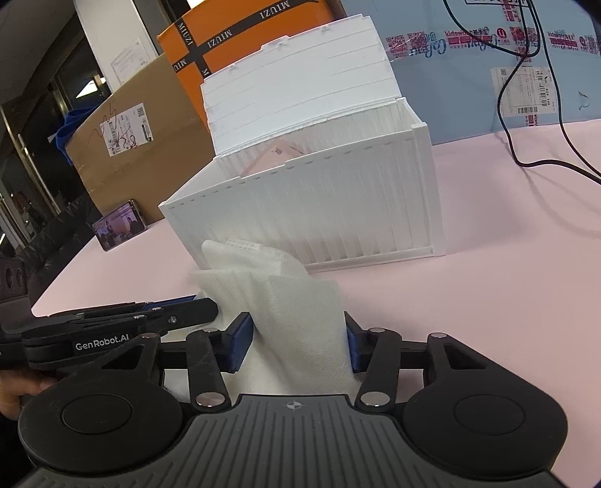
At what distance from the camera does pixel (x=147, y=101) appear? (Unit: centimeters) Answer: 38.4 centimeters
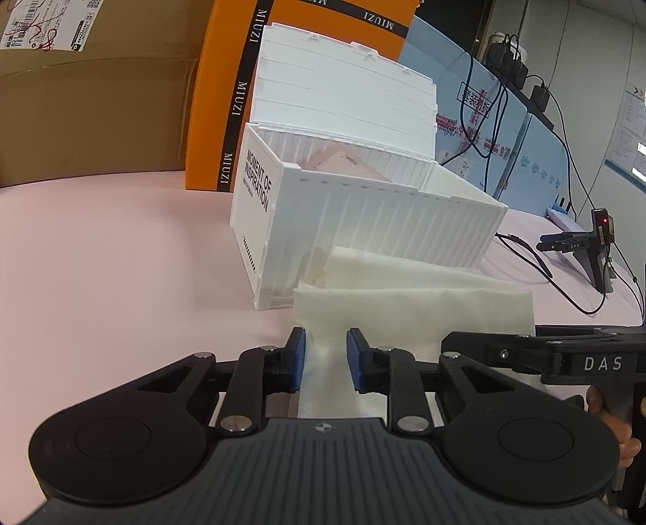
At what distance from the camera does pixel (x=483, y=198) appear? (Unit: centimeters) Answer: 25.5 centimeters
